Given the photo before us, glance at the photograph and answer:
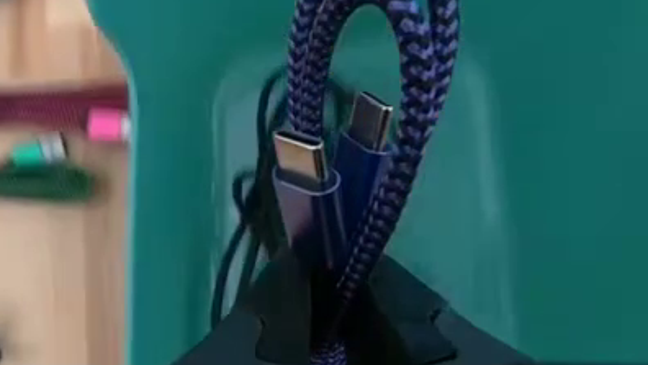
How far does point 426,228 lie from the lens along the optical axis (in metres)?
0.273

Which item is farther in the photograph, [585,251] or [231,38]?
[231,38]

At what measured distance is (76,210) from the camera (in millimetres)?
277

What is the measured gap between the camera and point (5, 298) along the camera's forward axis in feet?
0.892

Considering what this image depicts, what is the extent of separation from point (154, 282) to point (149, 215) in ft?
0.091

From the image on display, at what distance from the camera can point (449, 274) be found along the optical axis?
0.270 m

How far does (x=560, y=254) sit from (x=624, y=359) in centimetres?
4.9

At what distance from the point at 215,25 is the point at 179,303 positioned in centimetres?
12.9

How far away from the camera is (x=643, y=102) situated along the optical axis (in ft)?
0.611

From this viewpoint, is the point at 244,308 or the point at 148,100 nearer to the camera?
the point at 244,308

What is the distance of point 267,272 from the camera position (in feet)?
0.284

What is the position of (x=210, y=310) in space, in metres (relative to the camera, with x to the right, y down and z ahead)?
(-0.058, 0.065, 0.267)

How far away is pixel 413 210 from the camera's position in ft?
0.899

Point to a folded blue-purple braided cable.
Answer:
(418, 66)

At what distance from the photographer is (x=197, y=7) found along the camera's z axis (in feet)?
0.733

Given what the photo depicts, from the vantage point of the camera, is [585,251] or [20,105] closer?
[585,251]

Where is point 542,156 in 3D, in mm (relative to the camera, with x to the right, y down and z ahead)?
(96, -12, 245)

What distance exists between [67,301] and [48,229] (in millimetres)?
40
